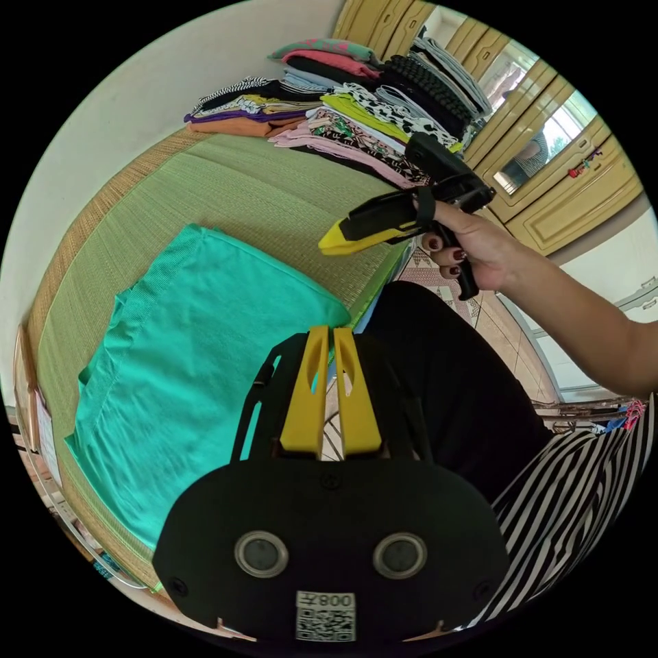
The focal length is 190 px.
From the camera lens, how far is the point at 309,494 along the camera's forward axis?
43 mm
